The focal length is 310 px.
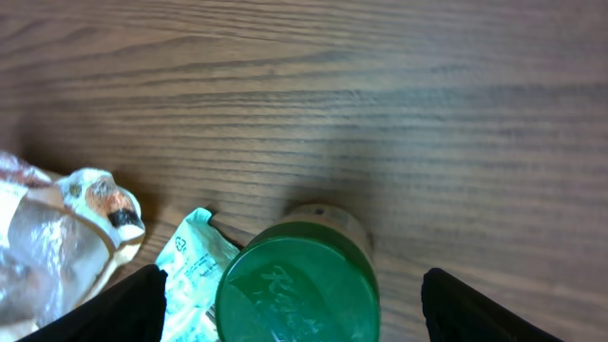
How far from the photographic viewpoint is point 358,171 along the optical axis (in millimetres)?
196

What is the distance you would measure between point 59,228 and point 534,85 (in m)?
0.30

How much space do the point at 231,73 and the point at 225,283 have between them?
0.462 ft

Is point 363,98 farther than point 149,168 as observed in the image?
No

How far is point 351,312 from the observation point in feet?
0.38

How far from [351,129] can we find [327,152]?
21 millimetres

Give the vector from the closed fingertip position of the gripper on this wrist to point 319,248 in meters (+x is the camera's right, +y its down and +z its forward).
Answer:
(0.007, -0.005, 0.021)

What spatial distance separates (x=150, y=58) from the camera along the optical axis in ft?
0.72

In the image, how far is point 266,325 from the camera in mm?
121

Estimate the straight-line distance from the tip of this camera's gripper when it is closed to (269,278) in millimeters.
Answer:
29

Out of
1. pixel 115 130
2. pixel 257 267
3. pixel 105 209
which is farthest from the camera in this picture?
pixel 115 130

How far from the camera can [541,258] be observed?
179mm

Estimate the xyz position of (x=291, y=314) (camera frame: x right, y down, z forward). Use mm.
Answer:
(-4, 57, 120)

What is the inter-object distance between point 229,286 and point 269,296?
0.055 feet

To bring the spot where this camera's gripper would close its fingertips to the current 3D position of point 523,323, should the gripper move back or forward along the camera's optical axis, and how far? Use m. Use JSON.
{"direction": "back", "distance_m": 0.031}

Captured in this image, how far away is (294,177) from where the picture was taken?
0.20 m

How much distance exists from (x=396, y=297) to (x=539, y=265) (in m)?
0.08

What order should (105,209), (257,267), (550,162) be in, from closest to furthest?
1. (257,267)
2. (550,162)
3. (105,209)

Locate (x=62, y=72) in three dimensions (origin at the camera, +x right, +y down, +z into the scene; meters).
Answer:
(-0.183, -0.074, 0.233)

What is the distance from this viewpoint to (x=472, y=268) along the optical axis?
0.608 feet

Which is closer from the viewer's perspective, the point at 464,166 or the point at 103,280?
the point at 464,166

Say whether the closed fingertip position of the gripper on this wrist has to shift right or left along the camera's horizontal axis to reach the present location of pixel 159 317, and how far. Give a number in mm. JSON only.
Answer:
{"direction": "left", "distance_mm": 38}

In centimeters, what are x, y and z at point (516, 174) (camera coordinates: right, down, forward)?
(12.6, 0.3, 17.9)

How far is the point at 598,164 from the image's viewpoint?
0.17 metres

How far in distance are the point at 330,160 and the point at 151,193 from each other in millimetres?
131

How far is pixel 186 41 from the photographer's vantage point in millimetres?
214

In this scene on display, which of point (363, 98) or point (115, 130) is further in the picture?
point (115, 130)
